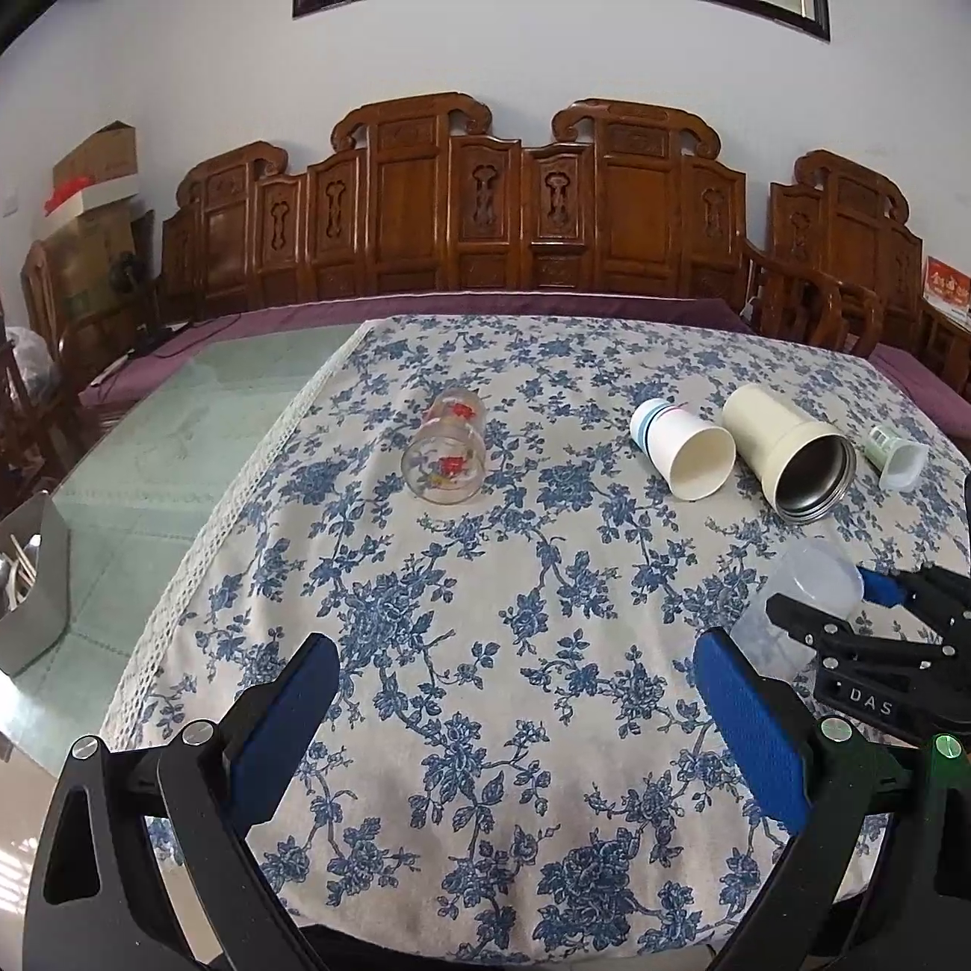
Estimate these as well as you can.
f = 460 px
From the camera, how far is the paper cup at (686, 450) in mm? Return JSON. Answer: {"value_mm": 351}
How long is the paper cup at (686, 450), measured along its longest visible side in mm? Return JSON. Answer: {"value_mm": 99}
